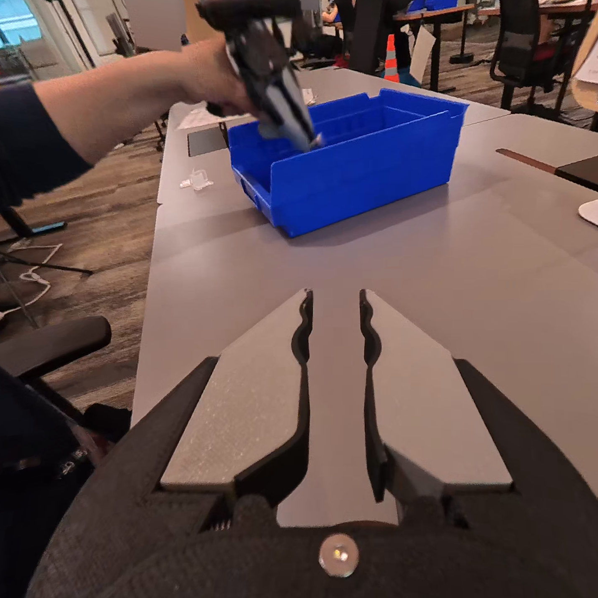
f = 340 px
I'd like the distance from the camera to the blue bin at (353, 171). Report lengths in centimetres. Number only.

43.1

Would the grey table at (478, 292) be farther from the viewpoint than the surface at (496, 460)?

yep

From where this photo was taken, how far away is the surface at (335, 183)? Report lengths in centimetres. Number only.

43.0

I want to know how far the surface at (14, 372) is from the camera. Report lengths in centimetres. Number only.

46.5

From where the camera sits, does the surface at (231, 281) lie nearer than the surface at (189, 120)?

yep

